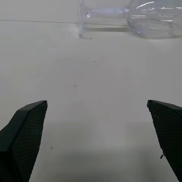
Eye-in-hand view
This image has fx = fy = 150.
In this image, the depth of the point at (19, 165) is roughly 60mm.
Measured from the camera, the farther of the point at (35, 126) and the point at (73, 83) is the point at (73, 83).
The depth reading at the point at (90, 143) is 126mm.
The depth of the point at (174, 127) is 76mm.
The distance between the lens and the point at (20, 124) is 64mm.
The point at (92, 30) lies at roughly 254mm from the camera.
